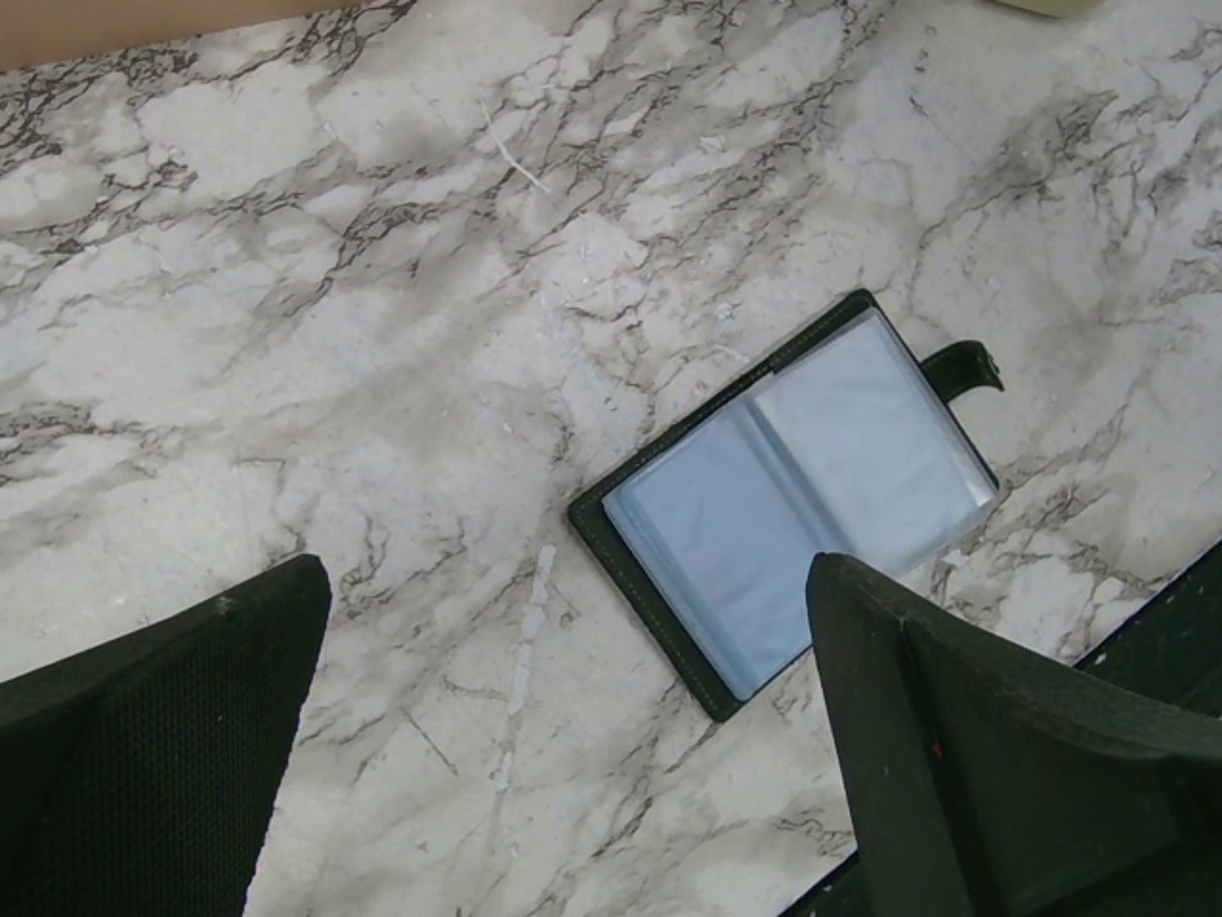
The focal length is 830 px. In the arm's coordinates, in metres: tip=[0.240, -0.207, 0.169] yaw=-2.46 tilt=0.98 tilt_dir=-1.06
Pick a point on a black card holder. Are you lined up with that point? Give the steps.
Black card holder: at (955, 367)
Going straight down, the gripper lands at: (475, 554)
Error right in the image ≈ 0.199 m
Error up in the image ≈ 0.077 m
Image right, in the arm's axes = (cos(yaw), sin(yaw)) = (cos(-2.46), sin(-2.46)) = (-0.777, -0.630)
Image up, in the arm's axes = (-sin(yaw), cos(yaw)) = (0.630, -0.777)
Move = error right · image right + error up · image up = 0.199 · (-0.777, -0.630) + 0.077 · (0.630, -0.777) = (-0.106, -0.185) m
New position = tip + move = (0.240, -0.207) + (-0.106, -0.185) = (0.134, -0.392) m
Distance to move = √((-0.106)² + (-0.185)²) = 0.213 m
Lined up (within 0.02 m)? 0.213 ≥ 0.02, so no
